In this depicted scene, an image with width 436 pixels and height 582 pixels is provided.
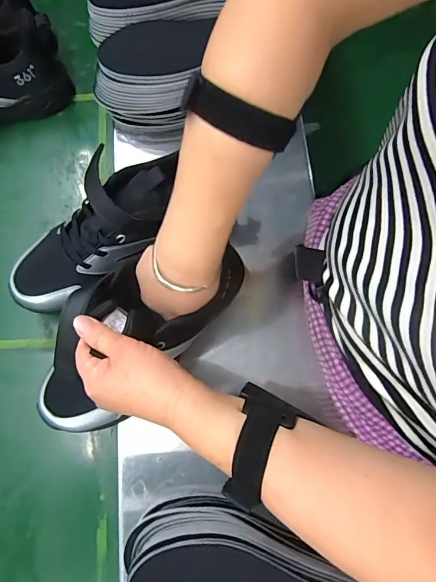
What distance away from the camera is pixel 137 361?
29.6cm

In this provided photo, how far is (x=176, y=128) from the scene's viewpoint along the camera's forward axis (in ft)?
1.63

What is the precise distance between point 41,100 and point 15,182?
112 millimetres

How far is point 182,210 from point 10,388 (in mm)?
313

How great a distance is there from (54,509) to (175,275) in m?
0.30

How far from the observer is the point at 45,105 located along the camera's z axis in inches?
19.41

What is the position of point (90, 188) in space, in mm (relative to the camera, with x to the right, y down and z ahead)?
(-119, -96, 357)

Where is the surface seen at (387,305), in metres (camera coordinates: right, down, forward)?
(0.092, 0.006, 0.239)

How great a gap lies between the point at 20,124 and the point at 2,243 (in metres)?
0.17

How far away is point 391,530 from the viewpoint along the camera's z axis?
9.37 inches

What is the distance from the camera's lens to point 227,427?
276 millimetres

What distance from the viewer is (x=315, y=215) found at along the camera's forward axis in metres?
0.45

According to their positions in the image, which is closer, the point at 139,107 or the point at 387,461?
the point at 387,461

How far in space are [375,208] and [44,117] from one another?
450mm

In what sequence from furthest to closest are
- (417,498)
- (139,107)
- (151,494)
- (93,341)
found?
(139,107)
(151,494)
(93,341)
(417,498)

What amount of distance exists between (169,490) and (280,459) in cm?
18.8

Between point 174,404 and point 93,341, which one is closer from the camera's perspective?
point 174,404

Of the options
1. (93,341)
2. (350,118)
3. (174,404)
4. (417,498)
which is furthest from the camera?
(350,118)

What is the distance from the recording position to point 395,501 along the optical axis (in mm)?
244

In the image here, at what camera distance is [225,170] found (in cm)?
25.4

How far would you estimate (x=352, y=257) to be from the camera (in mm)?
283

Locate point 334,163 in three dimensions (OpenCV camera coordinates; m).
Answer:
(0.286, -0.326, 1.042)

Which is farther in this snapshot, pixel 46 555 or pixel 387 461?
pixel 46 555
